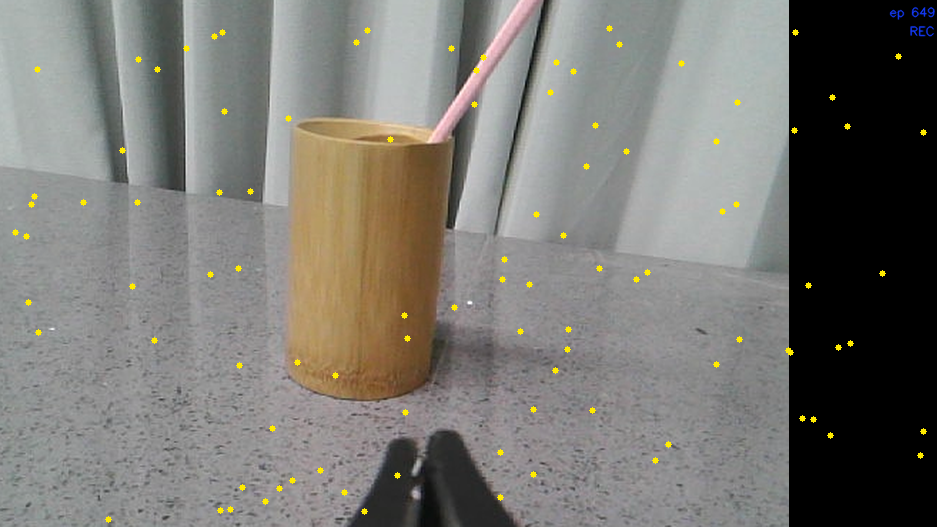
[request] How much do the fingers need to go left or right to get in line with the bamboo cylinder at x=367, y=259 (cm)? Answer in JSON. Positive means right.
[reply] {"right_cm": -2.9}
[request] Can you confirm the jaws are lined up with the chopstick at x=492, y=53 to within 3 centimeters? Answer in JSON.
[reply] {"answer": false}
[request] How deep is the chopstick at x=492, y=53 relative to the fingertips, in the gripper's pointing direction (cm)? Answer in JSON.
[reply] {"answer_cm": 23.8}
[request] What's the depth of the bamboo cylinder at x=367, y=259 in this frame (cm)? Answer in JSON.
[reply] {"answer_cm": 32.4}
